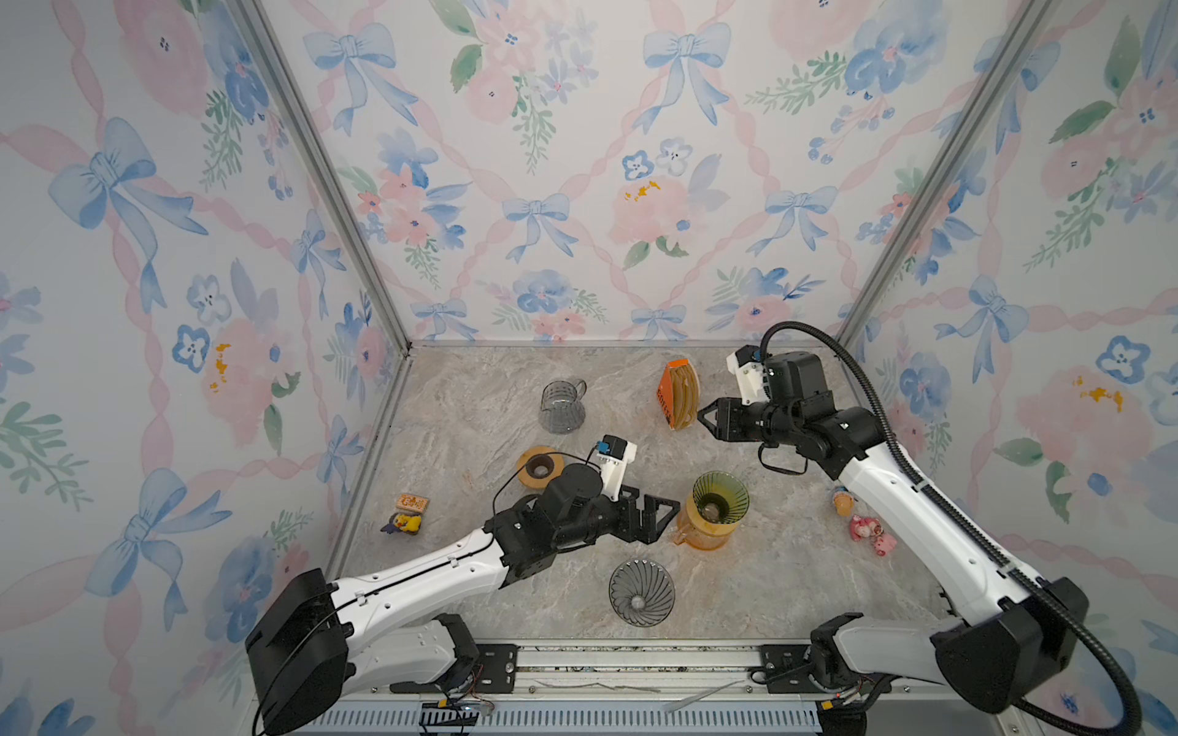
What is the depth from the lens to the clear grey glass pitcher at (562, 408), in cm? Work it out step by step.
Opposite edges: (559, 435), (565, 380)
Real span ~ 12.6 cm
Span in the image = sqrt((565 - 559)**2 + (435 - 380)**2) = 55 px
Focal length ~ 460 px
Distance from the camera = focal length * real span / span in the image = 460 * 12.6 / 55 = 105.4 cm
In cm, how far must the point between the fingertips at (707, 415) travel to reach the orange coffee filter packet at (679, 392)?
26.4
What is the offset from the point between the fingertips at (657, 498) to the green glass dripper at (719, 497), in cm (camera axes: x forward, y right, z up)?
10.6, 13.0, -2.3
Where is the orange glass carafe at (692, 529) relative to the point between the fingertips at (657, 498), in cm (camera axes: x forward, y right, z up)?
9.8, 7.8, -7.9
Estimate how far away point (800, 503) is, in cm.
96.0
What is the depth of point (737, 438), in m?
0.690
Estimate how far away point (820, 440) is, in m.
0.537
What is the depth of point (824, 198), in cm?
97.7
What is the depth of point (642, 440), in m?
1.054
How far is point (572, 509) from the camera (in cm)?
57.5
